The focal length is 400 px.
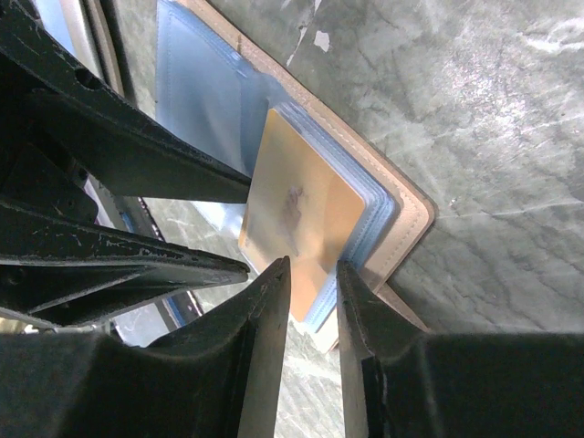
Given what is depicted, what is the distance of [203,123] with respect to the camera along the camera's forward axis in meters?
0.206

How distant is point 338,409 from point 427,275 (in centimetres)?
11.5

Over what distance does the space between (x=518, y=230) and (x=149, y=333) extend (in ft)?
1.732

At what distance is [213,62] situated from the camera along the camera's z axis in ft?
0.592

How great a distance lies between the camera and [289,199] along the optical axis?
16.1 centimetres

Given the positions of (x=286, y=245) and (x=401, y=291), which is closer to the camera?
(x=401, y=291)

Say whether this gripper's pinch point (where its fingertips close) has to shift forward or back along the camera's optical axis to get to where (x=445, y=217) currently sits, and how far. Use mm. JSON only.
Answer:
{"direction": "back", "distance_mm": 35}

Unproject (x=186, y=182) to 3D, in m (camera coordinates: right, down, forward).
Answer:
(-0.046, -0.016, 0.178)

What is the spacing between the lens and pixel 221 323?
0.282 ft

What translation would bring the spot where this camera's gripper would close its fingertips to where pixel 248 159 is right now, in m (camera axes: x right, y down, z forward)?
(-0.027, -0.045, 0.034)

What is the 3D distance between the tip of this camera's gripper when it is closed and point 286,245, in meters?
0.027

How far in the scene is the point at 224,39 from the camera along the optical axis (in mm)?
170

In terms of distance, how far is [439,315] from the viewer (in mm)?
129

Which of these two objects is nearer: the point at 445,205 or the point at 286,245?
the point at 445,205

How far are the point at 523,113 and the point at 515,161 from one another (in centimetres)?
1.2

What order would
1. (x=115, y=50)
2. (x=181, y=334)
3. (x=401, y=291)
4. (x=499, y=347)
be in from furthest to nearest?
(x=115, y=50), (x=401, y=291), (x=181, y=334), (x=499, y=347)

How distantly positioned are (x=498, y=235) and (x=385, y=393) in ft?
0.241

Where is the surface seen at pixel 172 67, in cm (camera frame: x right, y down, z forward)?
(-6.2, -7.9, 21.1)

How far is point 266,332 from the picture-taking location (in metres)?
0.095

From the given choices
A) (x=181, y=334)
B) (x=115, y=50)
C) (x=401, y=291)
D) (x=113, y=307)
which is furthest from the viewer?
(x=115, y=50)

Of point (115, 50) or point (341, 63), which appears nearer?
point (341, 63)

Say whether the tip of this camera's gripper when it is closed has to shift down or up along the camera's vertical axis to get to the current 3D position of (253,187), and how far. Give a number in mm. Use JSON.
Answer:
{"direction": "up", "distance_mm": 32}

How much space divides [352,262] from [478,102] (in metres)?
0.072

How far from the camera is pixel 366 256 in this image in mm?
140

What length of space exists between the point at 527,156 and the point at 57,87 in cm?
15.2

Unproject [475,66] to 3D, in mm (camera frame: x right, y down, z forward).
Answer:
(45, -37, 92)

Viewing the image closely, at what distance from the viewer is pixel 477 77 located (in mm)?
93
